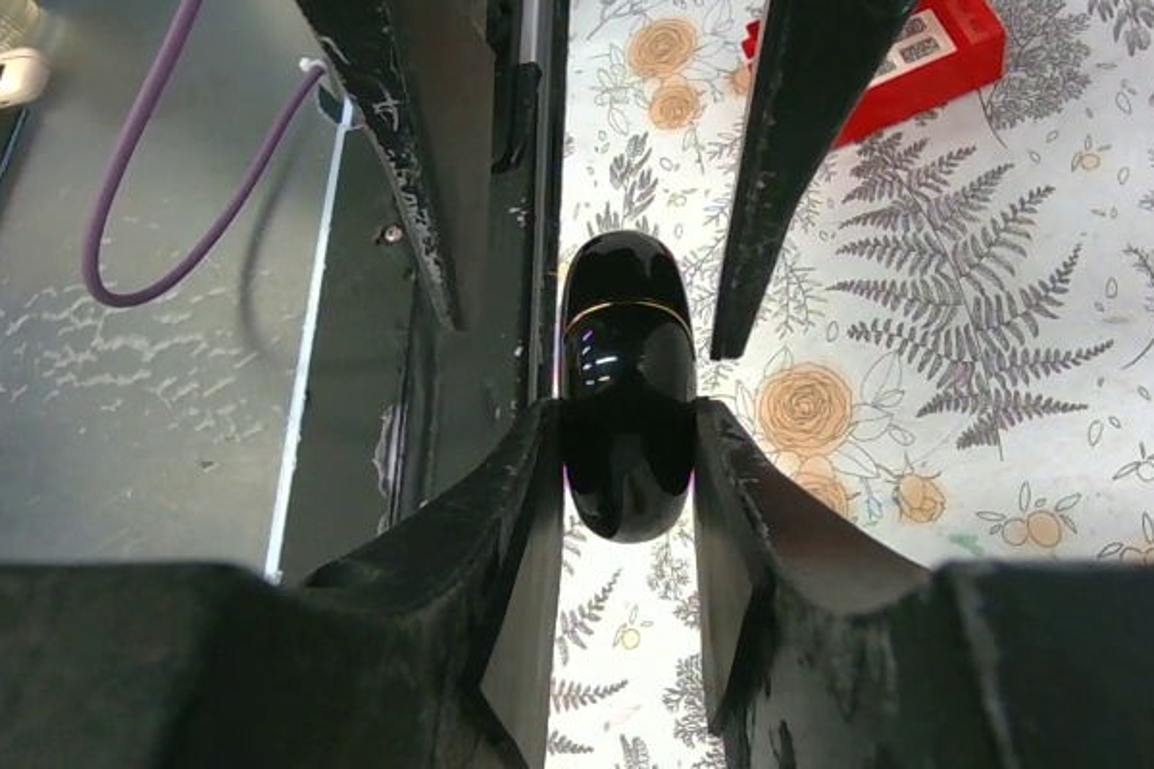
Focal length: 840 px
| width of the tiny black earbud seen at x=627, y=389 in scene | 0.8 inches |
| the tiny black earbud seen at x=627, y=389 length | 2.1 inches |
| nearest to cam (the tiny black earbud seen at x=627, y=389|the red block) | the tiny black earbud |
